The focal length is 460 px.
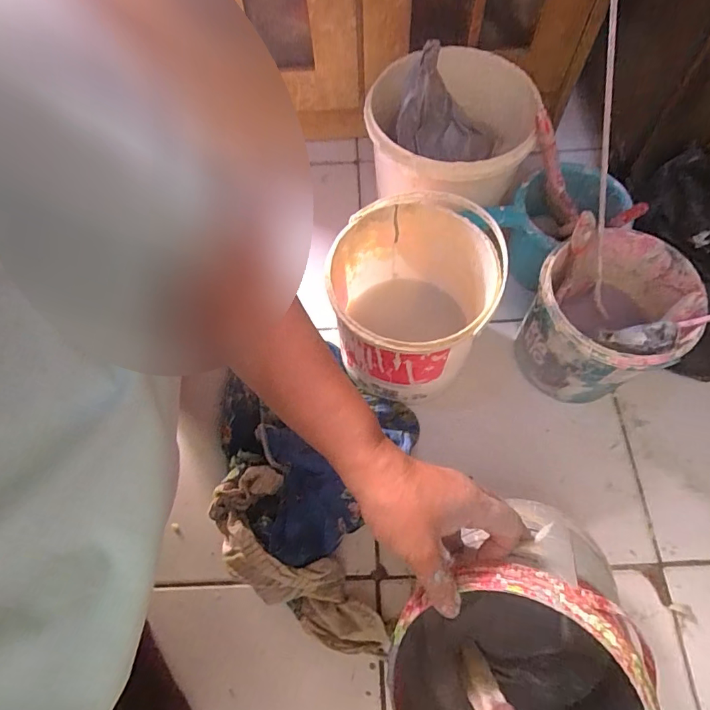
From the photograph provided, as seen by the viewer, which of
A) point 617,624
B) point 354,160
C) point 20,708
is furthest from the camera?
point 354,160

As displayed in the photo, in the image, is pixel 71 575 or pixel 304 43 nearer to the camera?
pixel 71 575

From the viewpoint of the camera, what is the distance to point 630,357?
0.443 meters

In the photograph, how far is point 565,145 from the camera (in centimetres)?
77.9

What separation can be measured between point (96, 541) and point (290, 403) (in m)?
0.132

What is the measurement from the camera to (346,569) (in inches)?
20.50

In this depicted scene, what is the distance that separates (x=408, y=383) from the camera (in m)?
0.520

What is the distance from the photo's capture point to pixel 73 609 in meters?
0.213

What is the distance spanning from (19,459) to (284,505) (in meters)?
0.313

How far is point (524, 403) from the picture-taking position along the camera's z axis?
0.589 metres

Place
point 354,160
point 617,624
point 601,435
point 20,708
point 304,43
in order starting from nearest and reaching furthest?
point 20,708, point 617,624, point 601,435, point 304,43, point 354,160

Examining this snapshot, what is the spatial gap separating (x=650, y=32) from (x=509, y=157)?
1.039ft

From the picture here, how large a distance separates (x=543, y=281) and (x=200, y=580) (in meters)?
0.502

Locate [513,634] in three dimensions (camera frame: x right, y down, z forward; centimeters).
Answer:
(14.0, 24.6, 40.0)

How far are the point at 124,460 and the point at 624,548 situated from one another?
527 millimetres

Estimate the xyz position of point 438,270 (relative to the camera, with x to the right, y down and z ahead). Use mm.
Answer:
(106, -107, 581)

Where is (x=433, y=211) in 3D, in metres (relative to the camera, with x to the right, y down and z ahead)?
(0.085, -0.154, 0.496)

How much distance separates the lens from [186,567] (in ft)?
1.726

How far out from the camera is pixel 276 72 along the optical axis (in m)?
0.645

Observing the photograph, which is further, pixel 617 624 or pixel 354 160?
pixel 354 160

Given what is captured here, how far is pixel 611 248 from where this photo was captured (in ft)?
1.727

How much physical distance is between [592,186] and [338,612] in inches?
23.61

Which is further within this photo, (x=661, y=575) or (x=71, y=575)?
(x=661, y=575)
